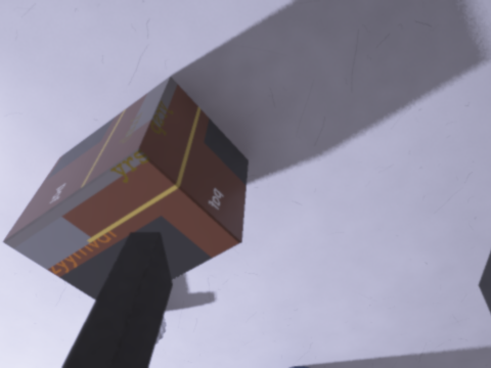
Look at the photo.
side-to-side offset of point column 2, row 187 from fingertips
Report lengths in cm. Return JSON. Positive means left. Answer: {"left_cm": 16.6}
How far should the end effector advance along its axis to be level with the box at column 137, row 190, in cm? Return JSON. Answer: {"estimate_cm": 4.0}
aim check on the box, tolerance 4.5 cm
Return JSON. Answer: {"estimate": false}
